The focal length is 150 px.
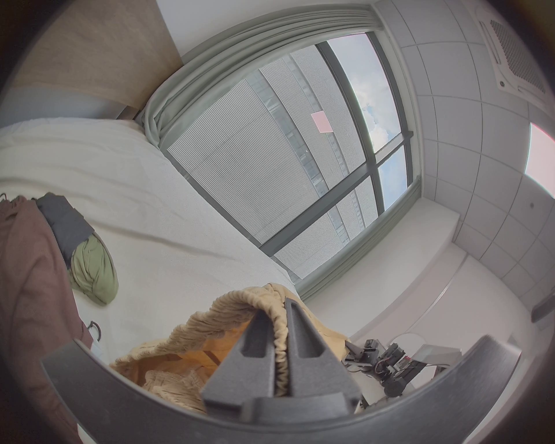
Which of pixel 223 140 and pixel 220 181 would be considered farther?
pixel 220 181

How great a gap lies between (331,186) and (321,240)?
0.65m

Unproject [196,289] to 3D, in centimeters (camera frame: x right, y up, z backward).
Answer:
(-26.0, -21.7, -42.6)

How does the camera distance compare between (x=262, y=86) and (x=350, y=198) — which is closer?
(x=262, y=86)

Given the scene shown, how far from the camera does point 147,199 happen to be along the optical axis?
461 mm

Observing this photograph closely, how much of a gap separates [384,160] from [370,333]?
250.7 cm

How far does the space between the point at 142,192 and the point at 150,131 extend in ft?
1.84

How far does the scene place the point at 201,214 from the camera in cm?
82.7

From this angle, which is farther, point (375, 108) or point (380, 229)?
point (380, 229)

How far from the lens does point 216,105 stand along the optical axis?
854 millimetres

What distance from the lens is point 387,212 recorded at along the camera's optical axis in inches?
73.25

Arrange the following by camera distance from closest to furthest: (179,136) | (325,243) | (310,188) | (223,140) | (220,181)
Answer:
1. (179,136)
2. (223,140)
3. (220,181)
4. (310,188)
5. (325,243)

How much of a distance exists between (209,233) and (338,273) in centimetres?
180.7

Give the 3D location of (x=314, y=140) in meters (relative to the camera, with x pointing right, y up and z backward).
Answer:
(0.344, 0.757, -1.255)

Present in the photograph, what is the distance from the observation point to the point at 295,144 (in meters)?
1.22

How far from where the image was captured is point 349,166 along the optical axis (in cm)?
153.5

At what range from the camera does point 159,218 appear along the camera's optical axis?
1.549 ft

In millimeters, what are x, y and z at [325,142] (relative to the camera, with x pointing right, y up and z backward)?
(461, 764, -1301)

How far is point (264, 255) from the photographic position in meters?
1.41

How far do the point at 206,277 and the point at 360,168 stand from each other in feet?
5.99

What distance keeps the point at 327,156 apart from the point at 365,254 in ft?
5.03

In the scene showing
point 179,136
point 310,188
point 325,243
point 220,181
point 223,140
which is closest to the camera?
point 179,136

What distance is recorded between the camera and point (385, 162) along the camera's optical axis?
1614mm
